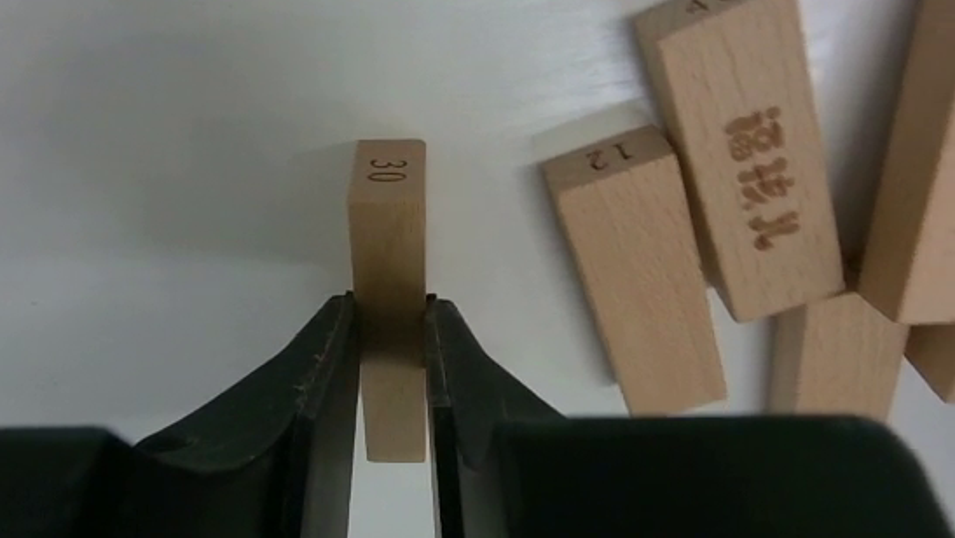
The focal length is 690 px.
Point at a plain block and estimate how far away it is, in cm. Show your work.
Location: (390, 168)
Edge pixels: (357, 301), (425, 301)
Apparent size = 425 - 357 = 68 px
Real size ≈ 1.3 cm
Depth = focal length × real size / apparent size = 690 × 1.3 / 68 = 13.2 cm
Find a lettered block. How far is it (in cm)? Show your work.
Location: (723, 51)
Edge pixels: (683, 163), (815, 122)
Apparent size = √((815 - 683)² + (163 - 122)²) = 138 px
Real size ≈ 2.5 cm
Depth = focal length × real size / apparent size = 690 × 2.5 / 138 = 12.5 cm
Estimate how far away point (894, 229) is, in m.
0.139
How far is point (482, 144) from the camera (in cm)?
14.5
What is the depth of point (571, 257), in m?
0.162
